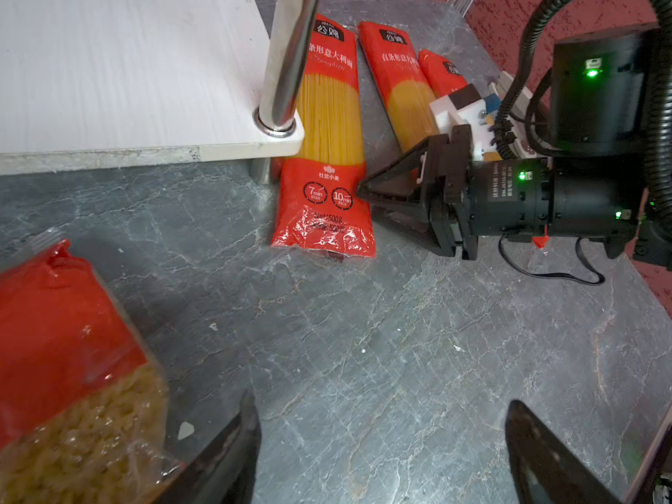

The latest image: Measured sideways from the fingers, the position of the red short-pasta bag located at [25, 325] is 158 millimetres left.
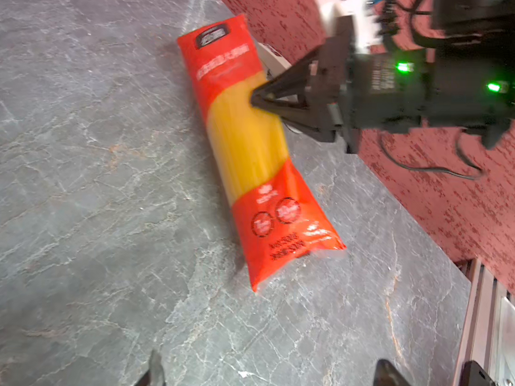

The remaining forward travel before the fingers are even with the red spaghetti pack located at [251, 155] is 230 millimetres.
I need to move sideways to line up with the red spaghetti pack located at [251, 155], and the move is 14 millimetres left.
